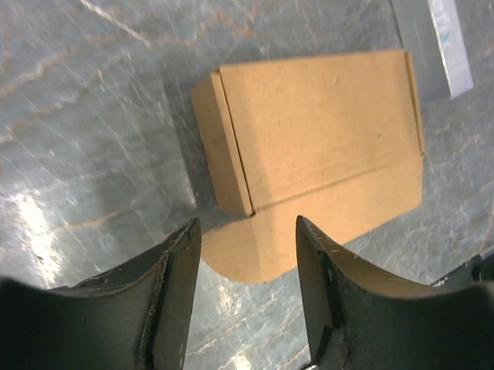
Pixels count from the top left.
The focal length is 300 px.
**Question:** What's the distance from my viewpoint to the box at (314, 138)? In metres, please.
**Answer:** 0.210 m

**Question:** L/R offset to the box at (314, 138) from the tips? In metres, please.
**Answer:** Right 0.046 m

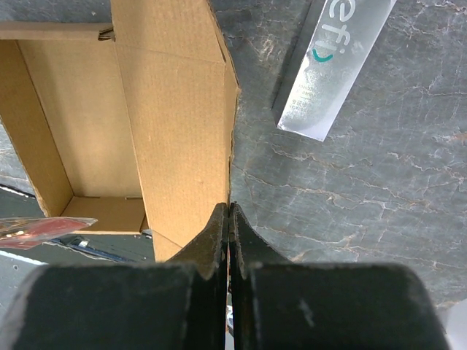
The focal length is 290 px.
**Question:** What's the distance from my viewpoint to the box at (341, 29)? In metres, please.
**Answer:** 0.188 m

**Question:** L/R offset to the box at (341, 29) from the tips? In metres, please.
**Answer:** Right 0.076 m

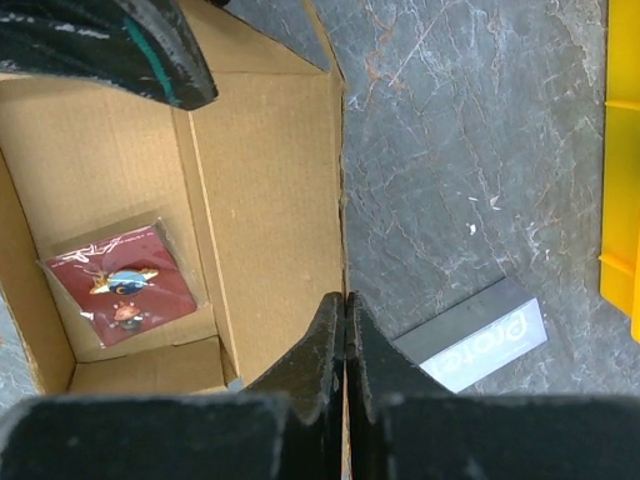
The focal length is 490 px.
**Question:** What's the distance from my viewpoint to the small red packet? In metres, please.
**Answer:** 0.283 m

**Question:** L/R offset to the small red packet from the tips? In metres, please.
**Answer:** Left 0.127 m

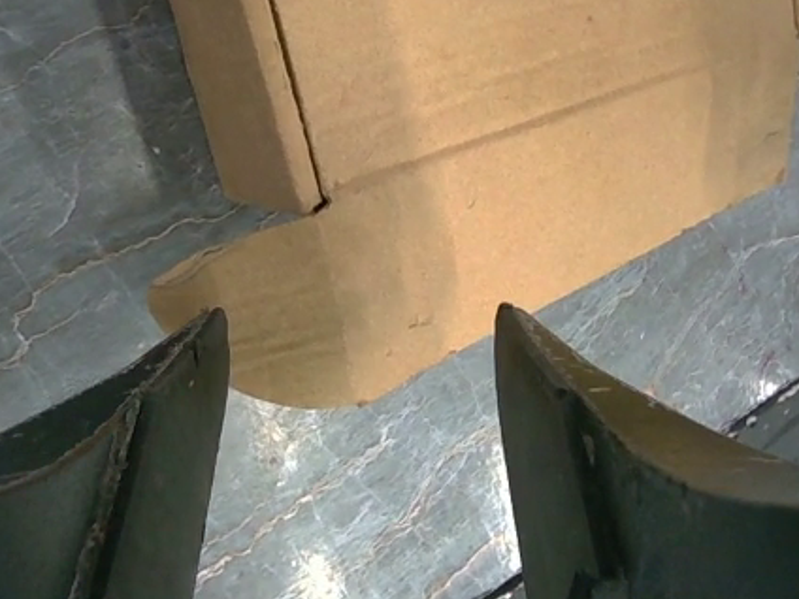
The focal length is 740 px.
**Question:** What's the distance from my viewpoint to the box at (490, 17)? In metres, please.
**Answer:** 0.166 m

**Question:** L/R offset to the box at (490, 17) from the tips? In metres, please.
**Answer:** Right 0.030 m

